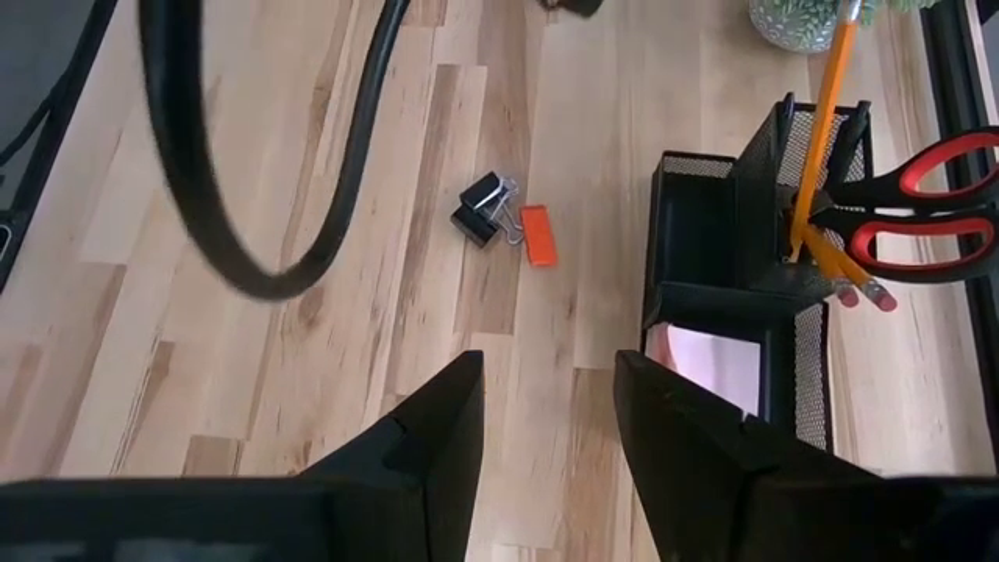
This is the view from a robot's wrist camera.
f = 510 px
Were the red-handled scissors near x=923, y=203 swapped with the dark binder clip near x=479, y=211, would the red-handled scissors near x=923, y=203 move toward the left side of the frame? yes
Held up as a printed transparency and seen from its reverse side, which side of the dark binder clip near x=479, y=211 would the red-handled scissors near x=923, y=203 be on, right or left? left
